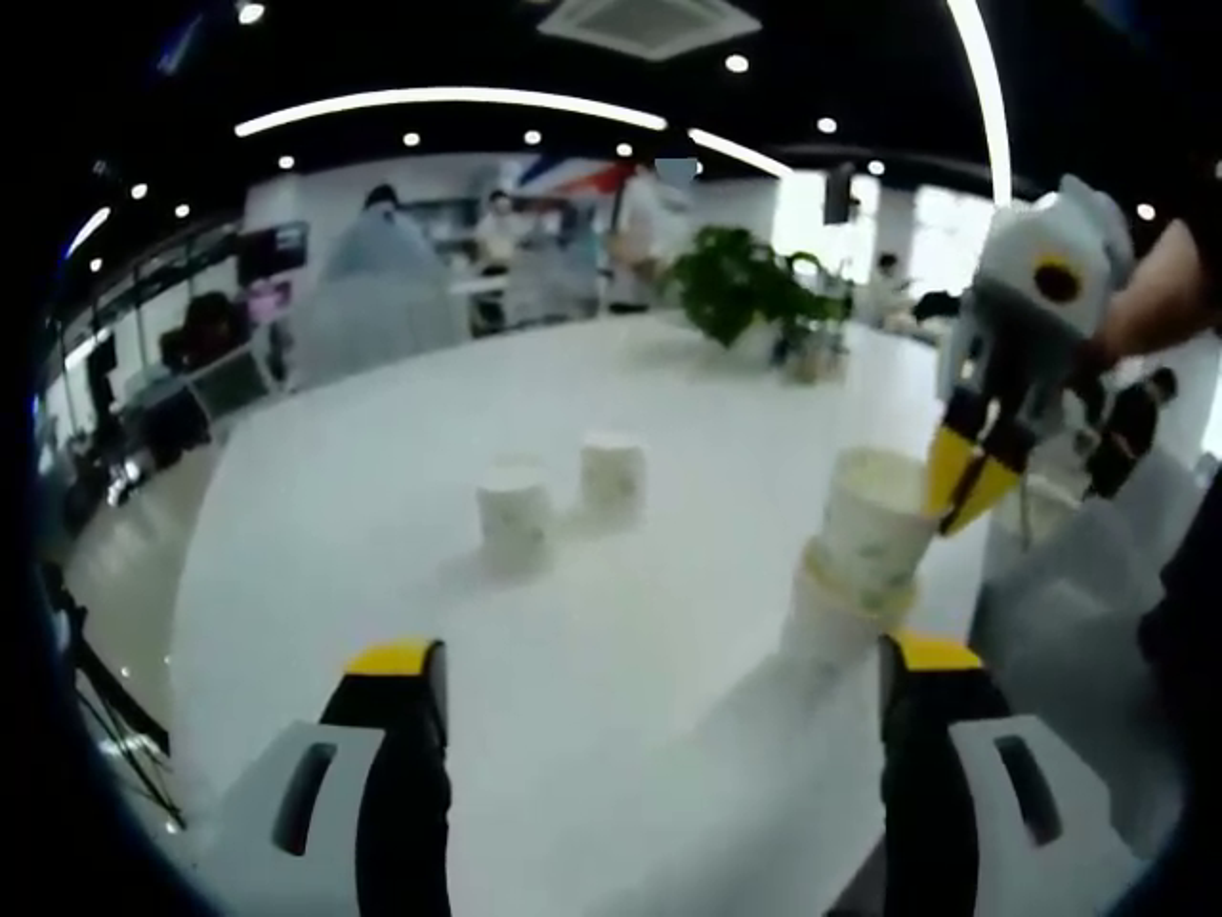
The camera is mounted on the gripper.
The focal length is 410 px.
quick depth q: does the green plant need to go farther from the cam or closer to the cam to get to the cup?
closer
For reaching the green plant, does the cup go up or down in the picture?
up
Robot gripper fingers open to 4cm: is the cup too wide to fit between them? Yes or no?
yes
